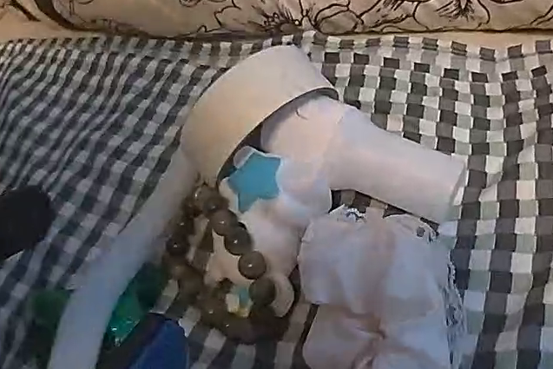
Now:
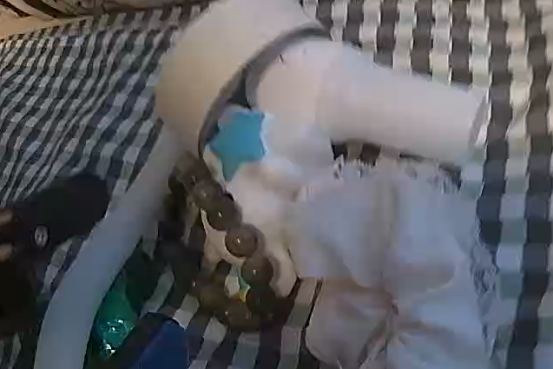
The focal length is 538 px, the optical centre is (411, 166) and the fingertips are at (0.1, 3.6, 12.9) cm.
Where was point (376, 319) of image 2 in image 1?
[365, 339]
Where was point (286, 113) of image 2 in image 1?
[298, 160]
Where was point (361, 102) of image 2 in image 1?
[363, 159]
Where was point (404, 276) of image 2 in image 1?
[392, 306]
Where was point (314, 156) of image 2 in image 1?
[318, 200]
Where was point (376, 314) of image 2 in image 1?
[365, 336]
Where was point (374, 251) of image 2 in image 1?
[369, 283]
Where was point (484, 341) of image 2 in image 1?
[450, 366]
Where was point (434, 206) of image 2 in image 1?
[420, 251]
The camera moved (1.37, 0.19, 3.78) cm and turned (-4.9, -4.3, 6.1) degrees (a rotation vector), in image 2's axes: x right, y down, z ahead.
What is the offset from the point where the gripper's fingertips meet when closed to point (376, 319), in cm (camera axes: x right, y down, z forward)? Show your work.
In image 1: (365, 339)
Lens distortion: small
With the camera's turn undone = (365, 339) rotated by (4.9, 4.3, -6.1) degrees = (422, 291)
Disparity in x = 422 − 376 = 46 px
Pixels from centre = 422 − 411 = 11 px
Depth = (focal length × move right − pixels from centre × move ahead) / disparity = (538 × 1.37 − 11 × 3.78) / 46 = (737.06 − 41.58) / 46 = 695.48 / 46 = 15.1 cm
Right of the camera = (x − centre x) × depth / focal length = (376 − 411) × 15.1 / 538 = -1.0 cm
Down from the camera = (y − centre y) × depth / focal length = (319 − 166) × 15.1 / 538 = 4.3 cm
Offset = (right, down, depth) − fingertips = (-1.0, 4.3, 15.1) − (0.1, 3.6, 12.9) = (-1.1, 0.7, 2.2) cm
Would closing now pinch that exact spot? no
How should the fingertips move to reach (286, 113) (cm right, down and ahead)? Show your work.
In image 1: (298, 160)
Lens distortion: small
With the camera's turn undone = (298, 160) rotated by (4.9, 4.3, -6.1) degrees = (337, 124)
Disparity in x = 337 − 286 = 51 px
Pixels from centre = 337 − 411 = -74 px
Depth = (focal length × move right − pixels from centre × move ahead) / disparity = (538 × 1.37 − (-74) × 3.78) / 51 = (737.06 − (-279.72)) / 51 = 1016.78 / 51 = 19.9 cm
Right of the camera ≈ -4.8 cm
Down from the camera ≈ -2.0 cm
Offset = (right, down, depth) − fingertips = (-4.8, -2.0, 19.9) − (0.1, 3.6, 12.9) = (-4.9, -5.6, 7.0) cm
Would closing now pinch that exact spot? no
